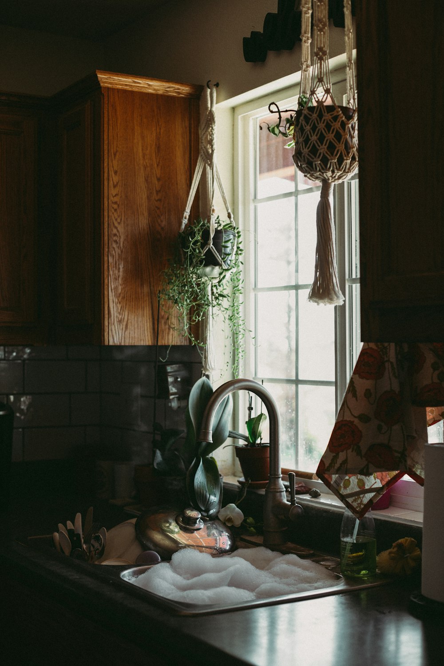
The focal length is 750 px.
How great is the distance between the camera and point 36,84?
9.82 feet

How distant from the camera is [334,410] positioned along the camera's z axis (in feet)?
7.23

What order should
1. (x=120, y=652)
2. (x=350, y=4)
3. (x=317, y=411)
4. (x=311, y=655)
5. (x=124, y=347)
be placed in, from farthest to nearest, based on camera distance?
(x=124, y=347)
(x=317, y=411)
(x=350, y=4)
(x=120, y=652)
(x=311, y=655)

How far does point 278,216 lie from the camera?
242 cm

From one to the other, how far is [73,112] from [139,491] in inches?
50.7

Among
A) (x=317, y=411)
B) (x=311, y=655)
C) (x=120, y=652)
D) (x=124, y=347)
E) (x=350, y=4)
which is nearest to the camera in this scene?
(x=311, y=655)

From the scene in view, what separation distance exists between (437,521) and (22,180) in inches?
74.7

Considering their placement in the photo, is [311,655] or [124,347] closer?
[311,655]

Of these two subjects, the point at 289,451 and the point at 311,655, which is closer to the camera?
the point at 311,655

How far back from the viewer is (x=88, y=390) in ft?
10.3

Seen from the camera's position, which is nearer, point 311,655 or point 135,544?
point 311,655

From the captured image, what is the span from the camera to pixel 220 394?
6.05 ft

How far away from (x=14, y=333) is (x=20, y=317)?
0.06 meters

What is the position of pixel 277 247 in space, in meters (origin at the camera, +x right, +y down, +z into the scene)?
(0.18, -0.27, 2.43)

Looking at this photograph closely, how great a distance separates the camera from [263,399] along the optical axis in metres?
2.00

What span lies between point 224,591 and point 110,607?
10.2 inches

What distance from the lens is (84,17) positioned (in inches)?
114

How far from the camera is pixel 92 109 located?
244 centimetres

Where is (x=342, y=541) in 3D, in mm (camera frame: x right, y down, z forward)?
(273, 473, 1708)

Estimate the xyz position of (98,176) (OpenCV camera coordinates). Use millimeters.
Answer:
(-394, -497, 2404)

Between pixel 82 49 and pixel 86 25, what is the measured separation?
16 centimetres

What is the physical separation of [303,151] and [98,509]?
4.61ft

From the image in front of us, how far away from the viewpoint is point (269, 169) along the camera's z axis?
2.47 metres
